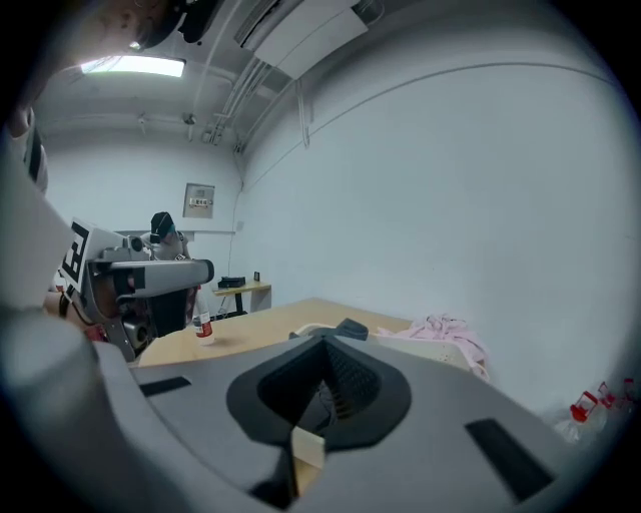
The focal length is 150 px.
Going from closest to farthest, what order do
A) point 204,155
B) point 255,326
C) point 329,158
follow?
point 255,326 → point 329,158 → point 204,155

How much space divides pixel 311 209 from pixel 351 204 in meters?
0.375

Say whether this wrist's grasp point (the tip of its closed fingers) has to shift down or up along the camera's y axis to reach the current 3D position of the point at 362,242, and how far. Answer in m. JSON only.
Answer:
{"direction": "up", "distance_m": 0.141}

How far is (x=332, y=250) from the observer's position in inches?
42.16

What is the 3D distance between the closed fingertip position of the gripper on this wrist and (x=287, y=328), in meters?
0.637

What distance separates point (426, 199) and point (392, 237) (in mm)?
263

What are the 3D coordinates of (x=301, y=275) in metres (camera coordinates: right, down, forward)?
(-0.181, 0.157, 1.325)

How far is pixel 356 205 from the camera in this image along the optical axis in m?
0.918

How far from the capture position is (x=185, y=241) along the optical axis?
4.036 ft

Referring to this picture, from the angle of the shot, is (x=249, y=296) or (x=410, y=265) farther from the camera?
(x=249, y=296)

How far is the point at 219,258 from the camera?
7.564ft

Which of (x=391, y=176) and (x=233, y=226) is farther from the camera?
(x=233, y=226)

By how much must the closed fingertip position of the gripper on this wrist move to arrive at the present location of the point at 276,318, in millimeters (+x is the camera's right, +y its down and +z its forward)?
(-237, 273, 655)

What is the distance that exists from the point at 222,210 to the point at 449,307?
3.078 meters

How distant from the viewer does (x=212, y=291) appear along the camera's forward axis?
133.9 centimetres

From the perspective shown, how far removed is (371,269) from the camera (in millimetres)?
870

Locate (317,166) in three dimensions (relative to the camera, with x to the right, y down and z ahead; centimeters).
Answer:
(-3.6, -74.1, 112.9)

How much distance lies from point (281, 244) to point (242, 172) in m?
2.023

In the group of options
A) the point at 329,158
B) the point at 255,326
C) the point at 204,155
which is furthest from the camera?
the point at 204,155

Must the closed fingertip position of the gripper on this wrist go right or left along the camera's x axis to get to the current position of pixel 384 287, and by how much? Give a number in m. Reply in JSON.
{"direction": "right", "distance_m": 0.358}

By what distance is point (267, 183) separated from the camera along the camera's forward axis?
68.28 inches

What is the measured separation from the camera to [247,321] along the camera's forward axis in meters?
0.696

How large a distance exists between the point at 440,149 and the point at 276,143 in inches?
70.57

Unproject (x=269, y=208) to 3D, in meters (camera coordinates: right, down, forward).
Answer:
(-0.624, -0.577, 1.701)

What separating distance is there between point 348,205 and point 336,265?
0.410 meters

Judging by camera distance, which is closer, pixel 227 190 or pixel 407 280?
pixel 407 280

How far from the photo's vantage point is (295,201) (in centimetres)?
134.0
